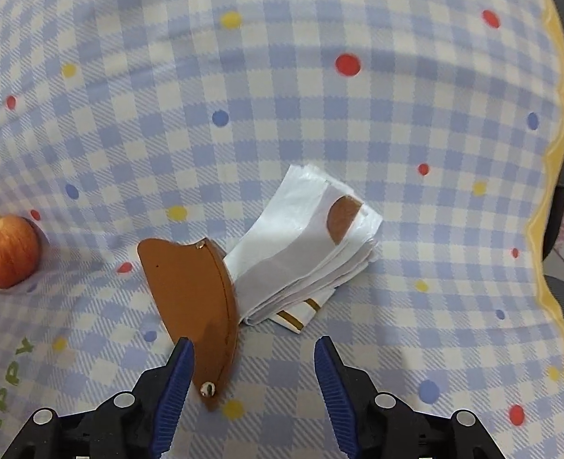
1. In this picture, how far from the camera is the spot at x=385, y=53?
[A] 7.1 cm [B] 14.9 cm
B
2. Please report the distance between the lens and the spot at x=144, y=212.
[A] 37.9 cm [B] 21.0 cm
B
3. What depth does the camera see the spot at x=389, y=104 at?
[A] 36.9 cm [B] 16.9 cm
B
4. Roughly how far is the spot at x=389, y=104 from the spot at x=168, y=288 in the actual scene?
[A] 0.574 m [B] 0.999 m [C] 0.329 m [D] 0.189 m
D
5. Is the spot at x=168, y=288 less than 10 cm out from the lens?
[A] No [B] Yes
A
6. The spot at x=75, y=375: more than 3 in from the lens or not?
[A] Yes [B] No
A
